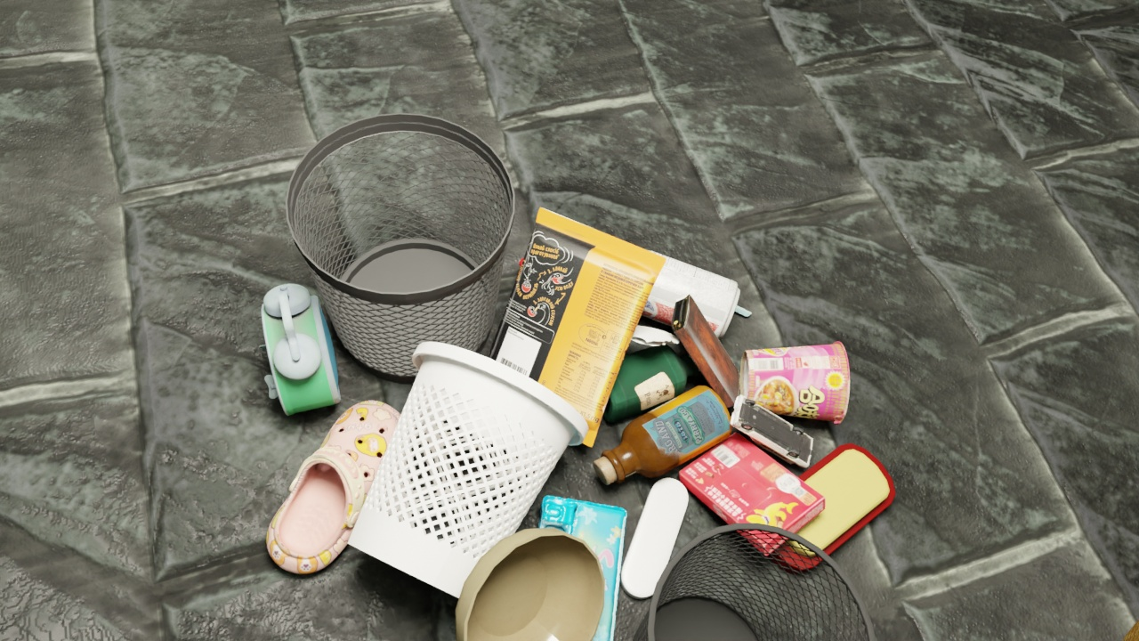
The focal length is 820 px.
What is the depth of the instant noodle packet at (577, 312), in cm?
89.9
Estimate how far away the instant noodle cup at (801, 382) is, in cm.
94.8
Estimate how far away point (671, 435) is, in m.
0.869
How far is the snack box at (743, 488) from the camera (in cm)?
88.0
